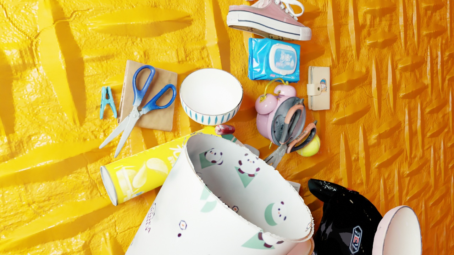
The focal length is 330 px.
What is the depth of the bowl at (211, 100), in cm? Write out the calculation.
Edges: (179, 96), (242, 96)
Physical span across the view: about 12.0 cm
Span in the image = 242 - 179 = 63 px
Distance = focal length * physical span / span in the image = 330 * 12.0 / 63 = 62.9 cm
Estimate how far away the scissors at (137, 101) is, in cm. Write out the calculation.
Edges: (155, 69), (114, 156)
Physical span across the view: about 16.6 cm
Span in the image = sqrt((155 - 114)^2 + (156 - 69)^2) = 96 px
Distance = focal length * physical span / span in the image = 330 * 16.6 / 96 = 57.1 cm
